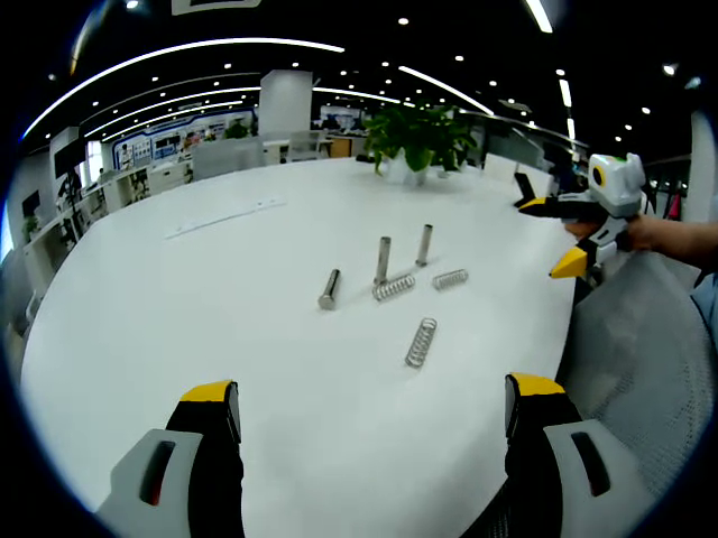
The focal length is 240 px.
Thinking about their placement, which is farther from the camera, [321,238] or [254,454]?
[321,238]

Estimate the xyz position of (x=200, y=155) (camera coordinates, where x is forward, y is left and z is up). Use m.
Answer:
(0.971, 0.949, 0.660)

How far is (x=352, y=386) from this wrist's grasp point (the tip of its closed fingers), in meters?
0.065

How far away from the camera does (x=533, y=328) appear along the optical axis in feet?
0.754

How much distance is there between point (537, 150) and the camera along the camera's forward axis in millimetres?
4088

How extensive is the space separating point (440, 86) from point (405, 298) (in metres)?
6.657

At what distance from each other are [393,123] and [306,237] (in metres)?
0.503

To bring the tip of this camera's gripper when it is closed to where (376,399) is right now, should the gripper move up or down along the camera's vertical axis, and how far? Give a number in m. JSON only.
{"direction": "down", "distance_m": 0.038}

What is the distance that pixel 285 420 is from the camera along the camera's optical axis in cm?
13.9

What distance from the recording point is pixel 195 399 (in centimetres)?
6.8

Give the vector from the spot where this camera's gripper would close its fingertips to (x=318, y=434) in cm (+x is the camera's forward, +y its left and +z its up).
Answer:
(1.9, 3.8, -5.4)

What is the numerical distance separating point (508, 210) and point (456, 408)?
70.4 cm

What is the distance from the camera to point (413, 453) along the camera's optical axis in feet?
0.412

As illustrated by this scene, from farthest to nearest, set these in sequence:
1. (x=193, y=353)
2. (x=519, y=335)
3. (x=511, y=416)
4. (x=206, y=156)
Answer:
(x=206, y=156) > (x=519, y=335) > (x=193, y=353) > (x=511, y=416)

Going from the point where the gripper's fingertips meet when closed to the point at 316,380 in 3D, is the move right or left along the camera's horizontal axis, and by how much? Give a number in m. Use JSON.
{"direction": "left", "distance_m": 0.044}

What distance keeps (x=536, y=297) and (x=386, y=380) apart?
25.8cm

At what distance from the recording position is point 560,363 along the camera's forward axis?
18.3 centimetres

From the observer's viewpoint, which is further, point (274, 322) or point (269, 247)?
point (269, 247)

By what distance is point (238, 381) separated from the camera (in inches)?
6.21

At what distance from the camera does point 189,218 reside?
43.2 cm

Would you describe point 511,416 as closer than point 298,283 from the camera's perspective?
Yes

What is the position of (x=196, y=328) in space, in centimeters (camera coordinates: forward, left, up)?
(19.3, 17.7, -5.9)

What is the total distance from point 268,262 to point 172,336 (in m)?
0.164

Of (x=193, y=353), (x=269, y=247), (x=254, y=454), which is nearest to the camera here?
(x=254, y=454)

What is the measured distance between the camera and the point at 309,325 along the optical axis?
22.0 centimetres

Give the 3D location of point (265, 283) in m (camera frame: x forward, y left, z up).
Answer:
(0.268, 0.124, -0.013)

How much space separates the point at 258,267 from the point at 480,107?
684.8cm
